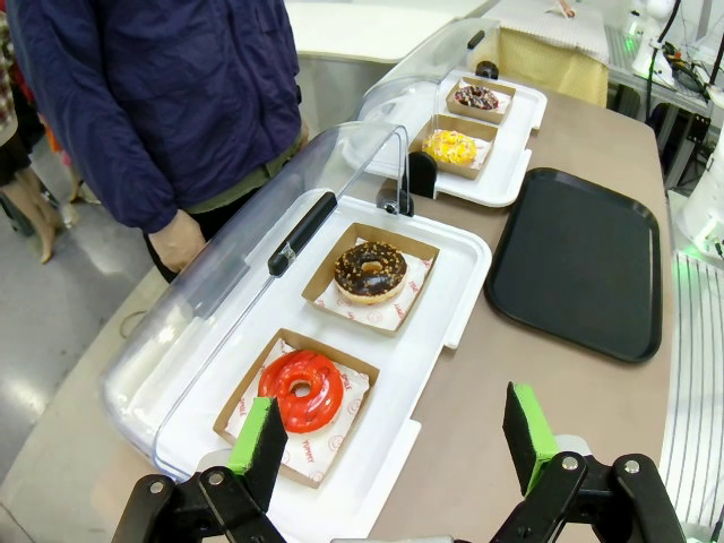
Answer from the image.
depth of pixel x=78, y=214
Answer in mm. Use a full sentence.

Pixel x=78, y=214 lies at roughly 2096 millimeters from the camera.

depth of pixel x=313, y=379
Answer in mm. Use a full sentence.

Pixel x=313, y=379 lies at roughly 417 millimeters from the camera.

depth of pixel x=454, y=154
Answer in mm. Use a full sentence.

Pixel x=454, y=154 lies at roughly 664 millimeters from the camera.

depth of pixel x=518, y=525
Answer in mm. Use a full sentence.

Pixel x=518, y=525 lies at roughly 76 millimeters from the camera.

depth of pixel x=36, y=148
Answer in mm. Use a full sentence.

Pixel x=36, y=148 lies at roughly 2728 millimeters from the camera.

